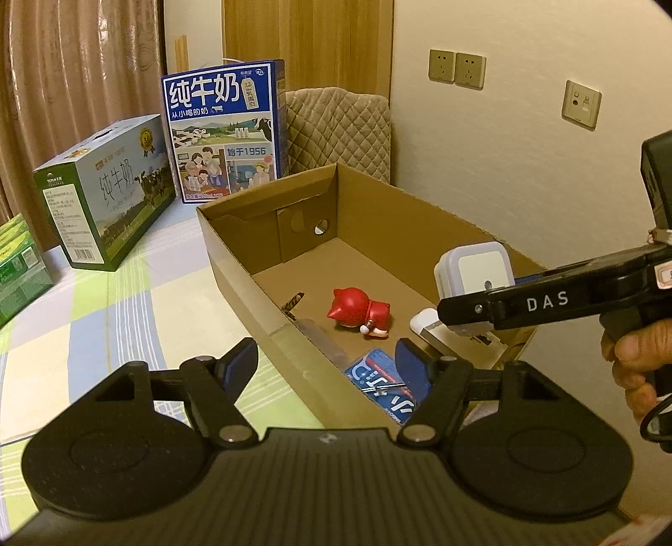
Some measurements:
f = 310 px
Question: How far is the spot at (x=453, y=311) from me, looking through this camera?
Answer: Approximately 19 cm.

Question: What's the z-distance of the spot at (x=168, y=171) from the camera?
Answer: Approximately 59 cm.

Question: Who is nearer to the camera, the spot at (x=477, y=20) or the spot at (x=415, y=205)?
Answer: The spot at (x=415, y=205).

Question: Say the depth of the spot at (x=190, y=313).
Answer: Approximately 38 cm.

